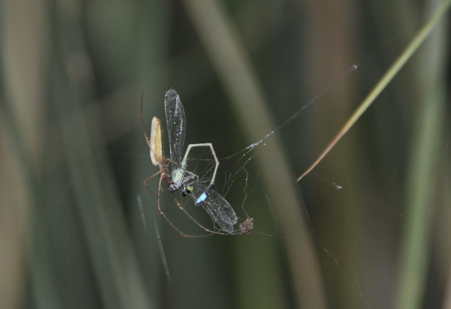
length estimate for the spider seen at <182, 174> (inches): 1.3
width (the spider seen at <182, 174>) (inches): 0.6
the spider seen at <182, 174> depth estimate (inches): 4.9
